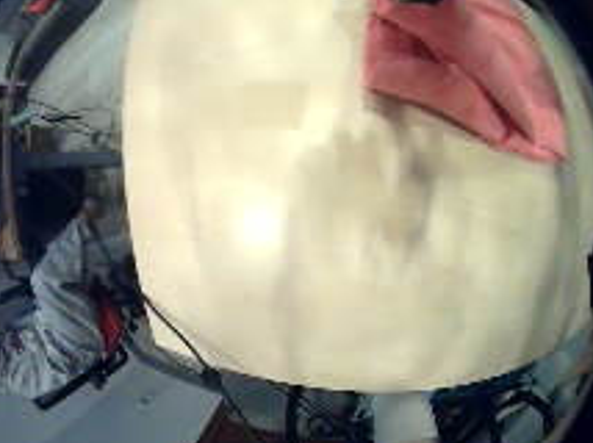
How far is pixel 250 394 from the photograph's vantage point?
46.8 centimetres

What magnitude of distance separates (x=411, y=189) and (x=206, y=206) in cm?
21.1

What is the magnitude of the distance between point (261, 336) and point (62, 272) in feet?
2.809

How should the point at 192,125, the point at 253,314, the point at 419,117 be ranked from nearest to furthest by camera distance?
the point at 419,117 < the point at 192,125 < the point at 253,314

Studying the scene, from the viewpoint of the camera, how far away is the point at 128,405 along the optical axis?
0.818 m

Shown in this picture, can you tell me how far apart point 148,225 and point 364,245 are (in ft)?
0.877

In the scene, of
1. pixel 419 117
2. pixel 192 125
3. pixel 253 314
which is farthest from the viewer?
pixel 253 314

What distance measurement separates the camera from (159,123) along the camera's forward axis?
0.207 metres

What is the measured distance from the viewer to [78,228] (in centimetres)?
56.8

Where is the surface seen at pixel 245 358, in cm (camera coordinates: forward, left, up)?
(24.9, 6.5, -19.4)

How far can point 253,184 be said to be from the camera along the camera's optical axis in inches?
8.09

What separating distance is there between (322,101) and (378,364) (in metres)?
0.302

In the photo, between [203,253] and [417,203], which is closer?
[417,203]

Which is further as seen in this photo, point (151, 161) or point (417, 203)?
point (151, 161)

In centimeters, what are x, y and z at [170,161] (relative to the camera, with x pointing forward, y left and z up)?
(21.3, 14.7, 7.4)

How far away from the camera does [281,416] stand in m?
0.480

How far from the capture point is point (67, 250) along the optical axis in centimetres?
48.6

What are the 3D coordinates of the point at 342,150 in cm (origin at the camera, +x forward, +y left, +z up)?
(19.0, -4.4, 6.5)

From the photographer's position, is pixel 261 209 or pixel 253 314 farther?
pixel 253 314

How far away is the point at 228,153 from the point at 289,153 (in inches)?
2.53

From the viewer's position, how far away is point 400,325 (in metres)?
0.211

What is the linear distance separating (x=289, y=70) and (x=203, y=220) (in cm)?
18.5

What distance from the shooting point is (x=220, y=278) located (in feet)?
0.757
